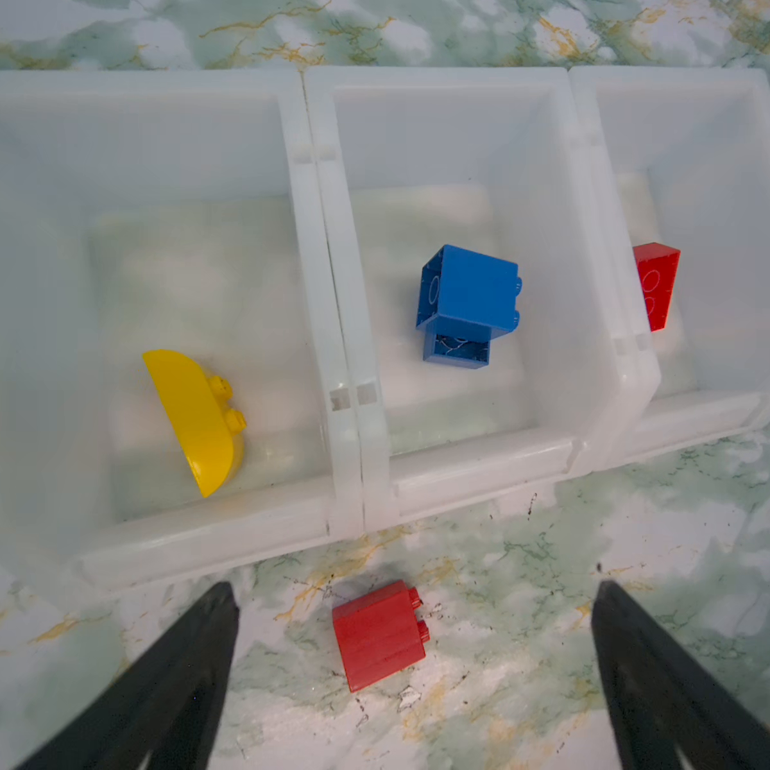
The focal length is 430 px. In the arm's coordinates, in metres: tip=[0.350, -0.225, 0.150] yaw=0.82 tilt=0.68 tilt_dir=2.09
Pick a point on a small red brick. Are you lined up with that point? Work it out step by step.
Small red brick: pixel (378, 632)
Where the gripper would land, going straight down: (354, 526)
Offset right in the picture ≈ 0.016 m
Offset up in the picture ≈ -0.051 m
Picture right, in the arm's axes = (cos(yaw), sin(yaw)) = (cos(0.82), sin(0.82)) = (0.682, 0.731)
Picture up, in the arm's axes = (-sin(yaw), cos(yaw)) = (-0.731, 0.682)
Move = offset right × picture right + offset up × picture up = 0.016 × (0.682, 0.731) + (-0.051) × (-0.731, 0.682) = (0.048, -0.023) m
Target = tip + move = (0.350, -0.225) + (0.048, -0.023) = (0.398, -0.248) m
Length of the move = √(0.048² + (-0.023)²) = 0.053 m
Lined up (within 0.02 m)? 0.053 ≥ 0.02, so no
